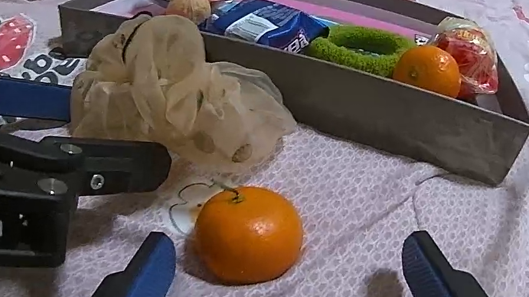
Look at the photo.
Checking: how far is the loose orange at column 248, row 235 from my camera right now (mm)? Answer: 112 mm
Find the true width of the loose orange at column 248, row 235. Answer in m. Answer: 0.040 m
